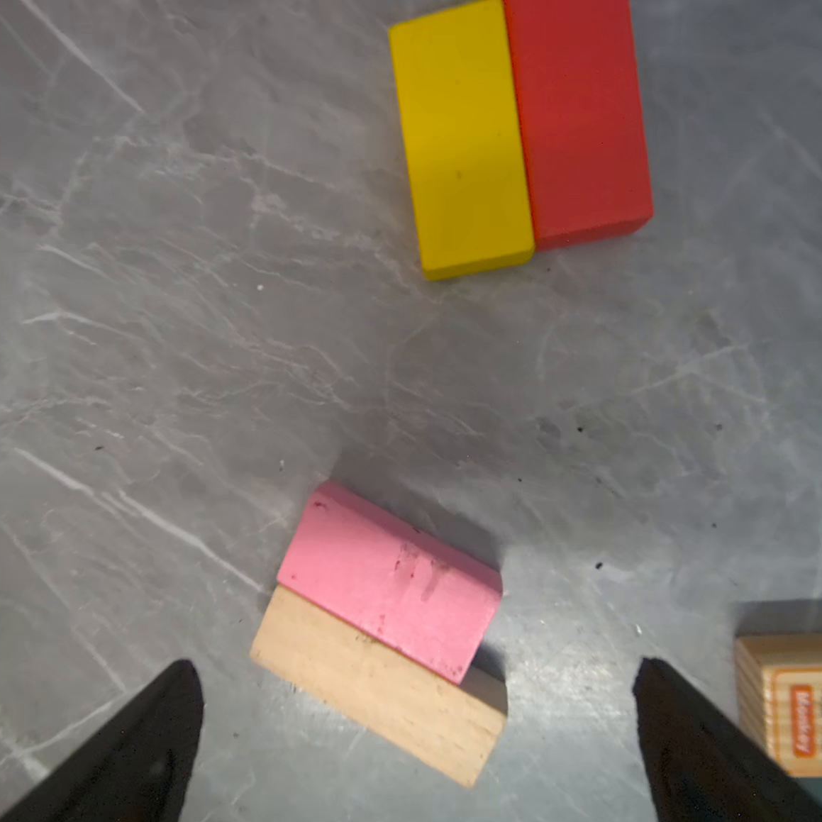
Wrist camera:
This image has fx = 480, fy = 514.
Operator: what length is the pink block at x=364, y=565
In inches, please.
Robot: approximately 2.3 inches
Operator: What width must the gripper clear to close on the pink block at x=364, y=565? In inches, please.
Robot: approximately 1.3 inches
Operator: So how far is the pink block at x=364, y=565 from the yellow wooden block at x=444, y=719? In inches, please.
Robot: approximately 1.9 inches
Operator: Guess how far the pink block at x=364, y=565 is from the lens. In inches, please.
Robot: approximately 5.4 inches
